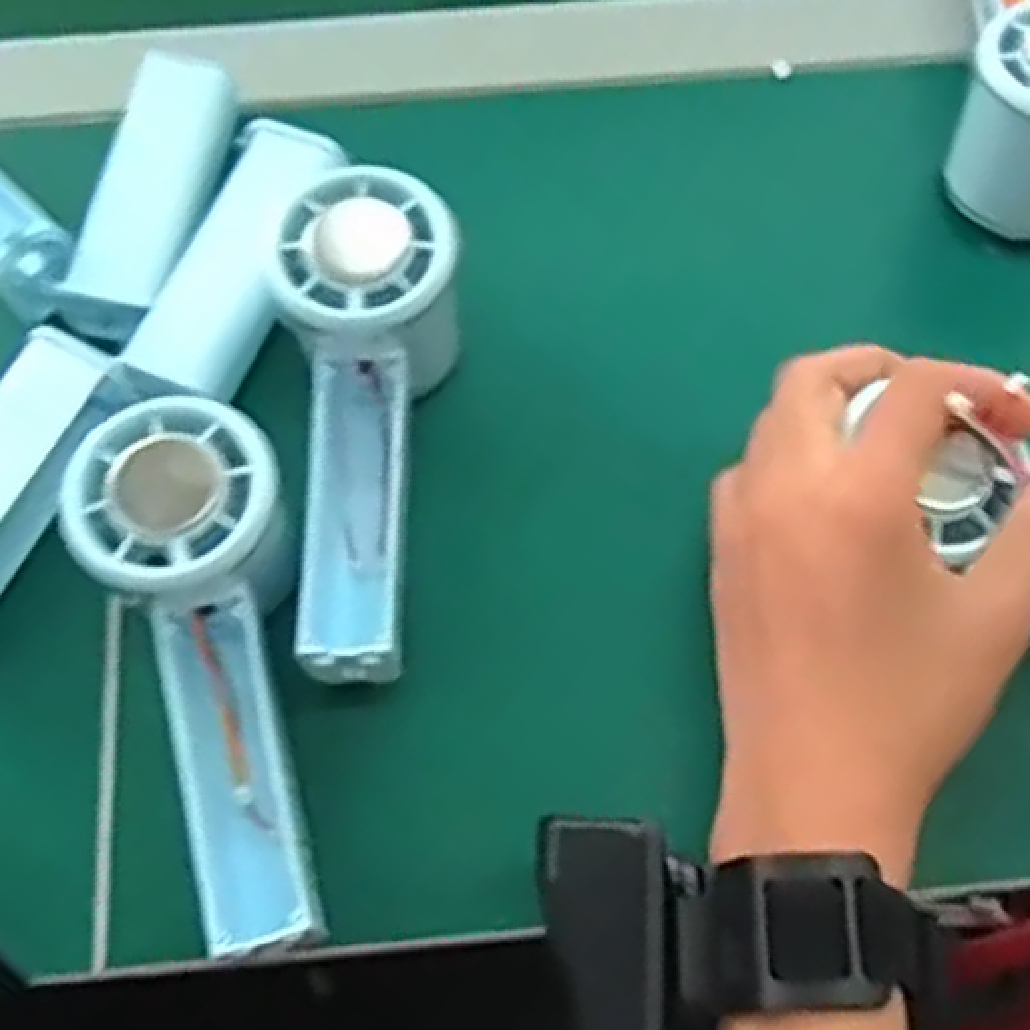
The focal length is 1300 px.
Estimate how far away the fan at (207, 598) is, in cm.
35.4
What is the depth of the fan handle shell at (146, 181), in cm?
44.2
